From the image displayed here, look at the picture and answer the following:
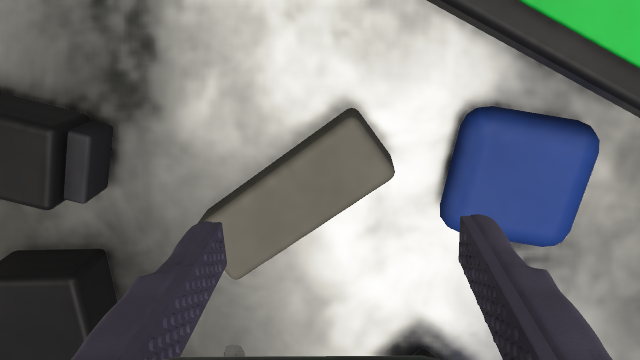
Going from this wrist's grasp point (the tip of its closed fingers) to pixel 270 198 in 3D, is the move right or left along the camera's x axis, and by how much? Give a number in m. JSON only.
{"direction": "left", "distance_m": 0.039}

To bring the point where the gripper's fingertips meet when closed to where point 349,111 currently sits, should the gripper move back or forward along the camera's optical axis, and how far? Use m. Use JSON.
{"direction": "forward", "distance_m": 0.149}

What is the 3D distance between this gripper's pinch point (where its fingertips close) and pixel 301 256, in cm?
21.2

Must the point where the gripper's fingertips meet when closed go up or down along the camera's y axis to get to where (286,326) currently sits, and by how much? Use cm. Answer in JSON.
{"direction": "down", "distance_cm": 10.0}

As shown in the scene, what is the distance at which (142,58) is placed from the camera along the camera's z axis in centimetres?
33.1

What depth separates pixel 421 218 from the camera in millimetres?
357

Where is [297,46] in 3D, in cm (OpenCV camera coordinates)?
(-1.5, -8.9, 32.2)

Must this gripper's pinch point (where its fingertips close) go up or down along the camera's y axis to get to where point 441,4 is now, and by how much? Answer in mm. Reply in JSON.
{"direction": "up", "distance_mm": 123}

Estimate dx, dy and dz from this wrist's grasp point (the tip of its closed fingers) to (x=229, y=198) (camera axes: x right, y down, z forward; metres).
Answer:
(-0.070, -0.008, 0.168)

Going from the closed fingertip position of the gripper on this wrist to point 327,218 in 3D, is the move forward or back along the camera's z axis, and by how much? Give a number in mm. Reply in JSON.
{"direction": "forward", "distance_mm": 152}

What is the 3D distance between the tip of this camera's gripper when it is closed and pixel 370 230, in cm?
19.9

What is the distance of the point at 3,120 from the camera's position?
30.1 cm

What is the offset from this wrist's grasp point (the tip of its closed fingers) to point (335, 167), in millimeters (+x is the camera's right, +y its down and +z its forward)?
(3, -29, 139)

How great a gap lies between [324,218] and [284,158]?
49 mm

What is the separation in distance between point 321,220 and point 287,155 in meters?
0.050

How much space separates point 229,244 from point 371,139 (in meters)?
0.121

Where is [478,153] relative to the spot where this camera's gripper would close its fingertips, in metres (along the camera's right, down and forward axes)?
(0.093, -0.038, 0.137)

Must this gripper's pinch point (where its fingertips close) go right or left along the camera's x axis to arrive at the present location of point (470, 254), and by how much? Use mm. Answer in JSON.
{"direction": "right", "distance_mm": 39}

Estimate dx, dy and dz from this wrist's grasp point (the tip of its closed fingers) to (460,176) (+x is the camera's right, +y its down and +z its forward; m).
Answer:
(0.085, -0.023, 0.147)

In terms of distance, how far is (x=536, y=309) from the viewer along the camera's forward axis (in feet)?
0.350
